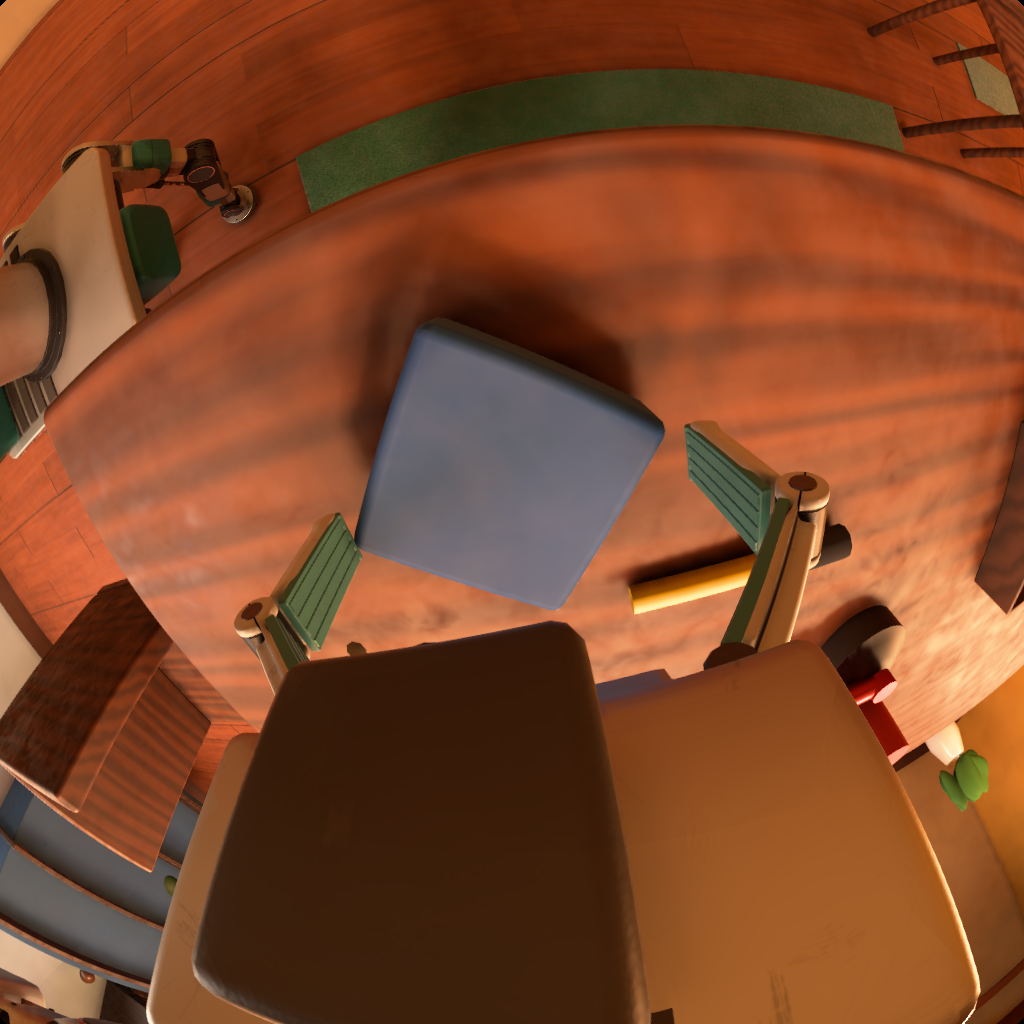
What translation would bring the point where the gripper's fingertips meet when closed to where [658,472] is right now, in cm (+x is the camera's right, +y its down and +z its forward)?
(7.0, -1.1, 2.7)

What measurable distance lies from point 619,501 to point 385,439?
0.303 ft

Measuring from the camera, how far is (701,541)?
22.0 centimetres

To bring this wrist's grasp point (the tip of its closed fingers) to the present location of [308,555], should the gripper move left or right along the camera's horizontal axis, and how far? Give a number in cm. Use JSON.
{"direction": "left", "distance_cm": 7.5}

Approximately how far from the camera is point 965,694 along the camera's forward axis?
416 millimetres

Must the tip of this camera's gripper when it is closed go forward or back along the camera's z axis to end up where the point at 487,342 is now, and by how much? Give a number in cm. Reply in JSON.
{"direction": "back", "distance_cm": 3.2}

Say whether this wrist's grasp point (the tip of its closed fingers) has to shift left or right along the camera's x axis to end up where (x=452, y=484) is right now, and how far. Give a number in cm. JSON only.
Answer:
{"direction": "left", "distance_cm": 2.3}

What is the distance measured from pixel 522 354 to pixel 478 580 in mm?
95

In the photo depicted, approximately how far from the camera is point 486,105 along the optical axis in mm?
611

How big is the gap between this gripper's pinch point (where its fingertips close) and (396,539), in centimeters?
5.1

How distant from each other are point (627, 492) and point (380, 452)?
0.096 meters

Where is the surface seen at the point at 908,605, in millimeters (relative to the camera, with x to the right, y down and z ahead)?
(353, 83, 265)

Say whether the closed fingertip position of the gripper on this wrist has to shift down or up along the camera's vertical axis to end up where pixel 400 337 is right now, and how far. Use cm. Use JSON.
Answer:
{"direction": "up", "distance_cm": 6.5}

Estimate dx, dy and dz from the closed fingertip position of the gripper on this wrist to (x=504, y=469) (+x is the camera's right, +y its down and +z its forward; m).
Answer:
(-0.003, -0.008, -0.014)

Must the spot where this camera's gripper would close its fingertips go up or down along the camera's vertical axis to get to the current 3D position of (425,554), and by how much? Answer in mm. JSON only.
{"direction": "down", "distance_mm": 25}

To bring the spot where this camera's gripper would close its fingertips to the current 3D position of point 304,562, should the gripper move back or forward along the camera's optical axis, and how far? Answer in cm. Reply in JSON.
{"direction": "back", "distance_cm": 3.0}

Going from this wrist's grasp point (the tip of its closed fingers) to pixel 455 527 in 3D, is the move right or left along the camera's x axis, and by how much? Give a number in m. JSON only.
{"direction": "left", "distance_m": 0.023}

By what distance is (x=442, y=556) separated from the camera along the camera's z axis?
0.583ft

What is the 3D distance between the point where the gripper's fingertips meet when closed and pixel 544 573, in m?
0.038

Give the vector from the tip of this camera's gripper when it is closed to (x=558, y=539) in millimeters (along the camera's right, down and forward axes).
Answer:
(18, 19, 2)
